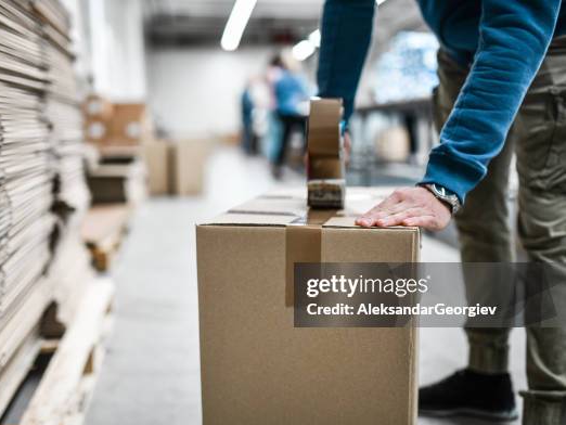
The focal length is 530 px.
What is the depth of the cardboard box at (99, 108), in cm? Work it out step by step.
Edge pixels: (82, 107), (112, 106)
True size ≈ 25.4 cm
Size in the image = √((112 − 82)² + (107 − 106)²) = 30 px
Depth = focal length × true size / size in the image = 530 × 25.4 / 30 = 448.7 cm
